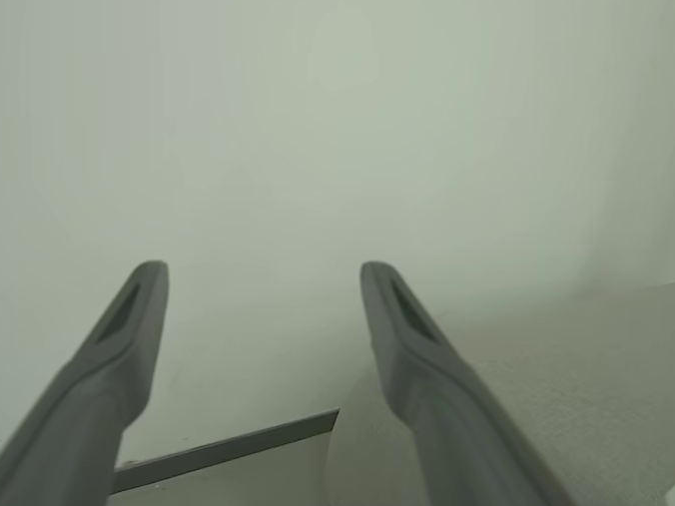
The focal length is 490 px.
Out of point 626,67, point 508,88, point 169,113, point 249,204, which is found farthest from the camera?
point 626,67

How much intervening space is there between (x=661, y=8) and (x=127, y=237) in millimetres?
1199

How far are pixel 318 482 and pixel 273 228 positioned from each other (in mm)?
458

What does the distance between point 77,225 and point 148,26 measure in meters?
0.263

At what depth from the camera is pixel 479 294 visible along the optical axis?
110.9 cm

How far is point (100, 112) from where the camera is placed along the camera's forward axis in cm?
55.6

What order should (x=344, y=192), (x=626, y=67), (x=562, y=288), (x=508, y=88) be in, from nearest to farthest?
(x=344, y=192) < (x=508, y=88) < (x=626, y=67) < (x=562, y=288)

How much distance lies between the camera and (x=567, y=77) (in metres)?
1.008

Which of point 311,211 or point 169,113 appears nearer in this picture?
point 169,113

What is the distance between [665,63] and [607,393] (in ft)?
3.220

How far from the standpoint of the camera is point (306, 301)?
0.842 m

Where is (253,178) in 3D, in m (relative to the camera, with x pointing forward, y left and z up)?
(0.703, 0.124, 0.111)

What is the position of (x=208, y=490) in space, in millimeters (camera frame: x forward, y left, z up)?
(786, 214, -395)

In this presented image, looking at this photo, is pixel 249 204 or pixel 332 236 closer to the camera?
pixel 249 204

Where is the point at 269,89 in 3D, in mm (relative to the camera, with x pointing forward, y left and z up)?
(670, 96, 232)

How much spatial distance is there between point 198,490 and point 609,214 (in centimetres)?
114.3

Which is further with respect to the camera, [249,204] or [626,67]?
[626,67]

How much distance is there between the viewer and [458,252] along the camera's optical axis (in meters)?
1.017

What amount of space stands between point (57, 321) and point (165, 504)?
1.157ft

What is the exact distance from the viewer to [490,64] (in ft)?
2.874

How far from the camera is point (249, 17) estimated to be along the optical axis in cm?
61.1

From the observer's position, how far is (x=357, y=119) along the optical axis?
30.31 inches

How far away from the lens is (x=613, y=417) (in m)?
0.514
